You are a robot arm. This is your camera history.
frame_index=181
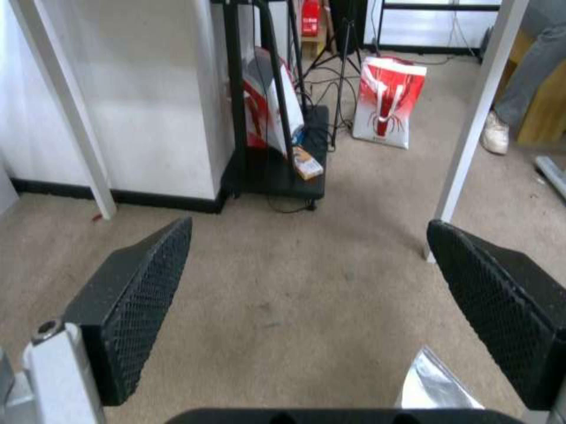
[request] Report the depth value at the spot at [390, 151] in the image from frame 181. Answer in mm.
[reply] 1472
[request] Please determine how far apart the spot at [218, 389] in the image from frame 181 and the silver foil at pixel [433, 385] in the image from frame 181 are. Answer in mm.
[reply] 498
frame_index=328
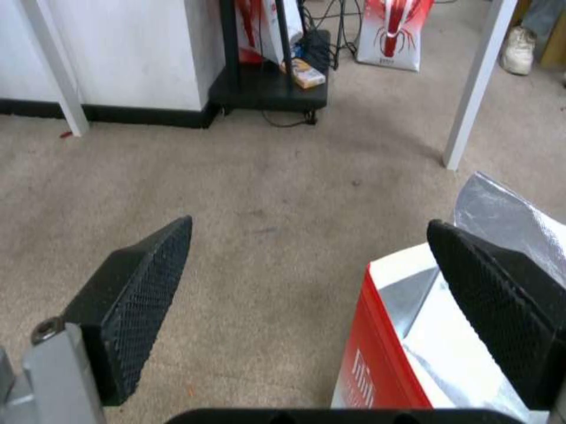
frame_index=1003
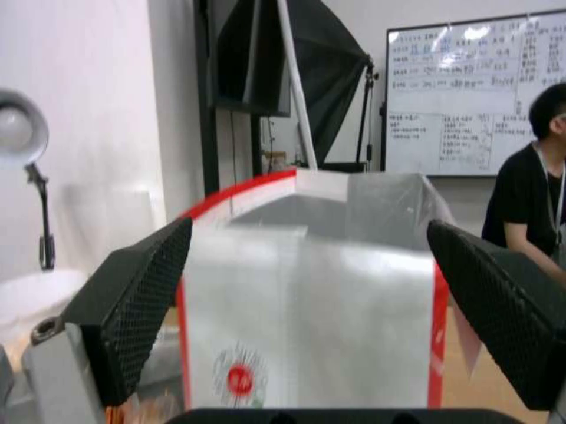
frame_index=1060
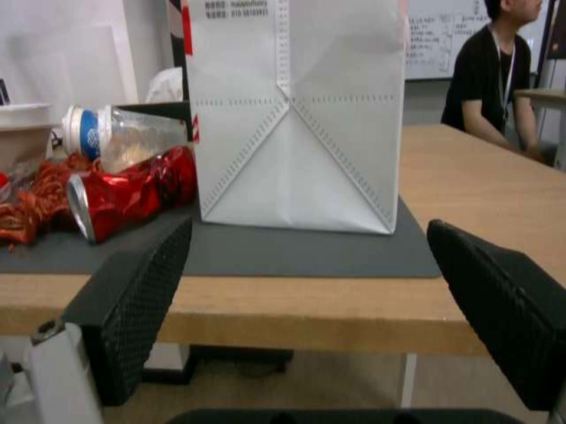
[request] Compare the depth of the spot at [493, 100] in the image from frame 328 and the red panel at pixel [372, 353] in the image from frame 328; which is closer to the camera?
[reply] red panel at pixel [372, 353] in the image from frame 328
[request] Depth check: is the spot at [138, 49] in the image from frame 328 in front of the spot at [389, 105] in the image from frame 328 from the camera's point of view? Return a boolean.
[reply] true
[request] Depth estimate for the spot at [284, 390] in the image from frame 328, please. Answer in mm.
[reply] 453
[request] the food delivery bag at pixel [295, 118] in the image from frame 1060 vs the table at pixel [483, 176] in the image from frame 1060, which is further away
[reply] table
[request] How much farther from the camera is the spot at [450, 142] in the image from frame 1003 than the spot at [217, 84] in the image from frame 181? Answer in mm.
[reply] 1181
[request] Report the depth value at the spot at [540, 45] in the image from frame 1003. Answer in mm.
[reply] 2010
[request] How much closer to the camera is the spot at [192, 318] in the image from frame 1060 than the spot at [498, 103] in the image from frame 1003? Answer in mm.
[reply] 1946
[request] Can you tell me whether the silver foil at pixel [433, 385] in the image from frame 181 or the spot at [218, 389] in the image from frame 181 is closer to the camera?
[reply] silver foil at pixel [433, 385] in the image from frame 181
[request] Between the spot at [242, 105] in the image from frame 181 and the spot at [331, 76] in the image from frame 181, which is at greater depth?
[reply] spot at [331, 76] in the image from frame 181
